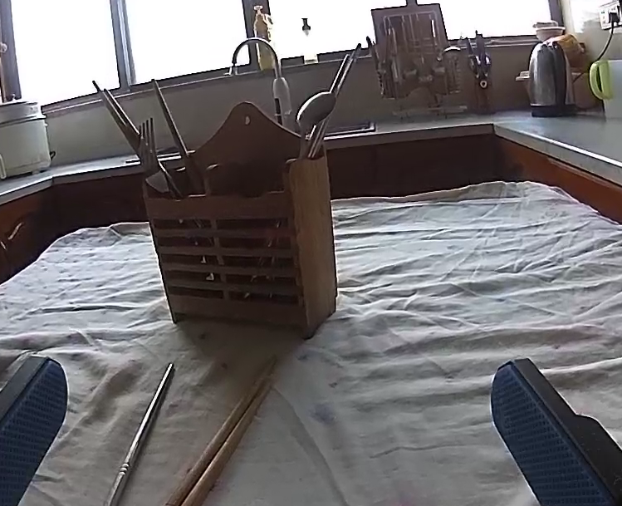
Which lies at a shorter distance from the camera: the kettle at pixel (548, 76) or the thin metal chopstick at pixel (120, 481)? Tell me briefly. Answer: The thin metal chopstick.
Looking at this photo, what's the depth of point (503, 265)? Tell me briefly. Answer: It's about 0.48 m away.
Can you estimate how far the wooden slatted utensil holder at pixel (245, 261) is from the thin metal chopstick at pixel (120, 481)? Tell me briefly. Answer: Roughly 0.21 m.
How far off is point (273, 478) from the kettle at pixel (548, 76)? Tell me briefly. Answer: Roughly 1.46 m in a straight line.
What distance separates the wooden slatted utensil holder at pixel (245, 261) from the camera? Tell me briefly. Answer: The camera is 0.41 m from the wooden slatted utensil holder at pixel (245, 261).
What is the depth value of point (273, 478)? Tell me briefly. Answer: Its depth is about 0.25 m.
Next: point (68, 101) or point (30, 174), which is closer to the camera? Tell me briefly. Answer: Point (30, 174) is closest.
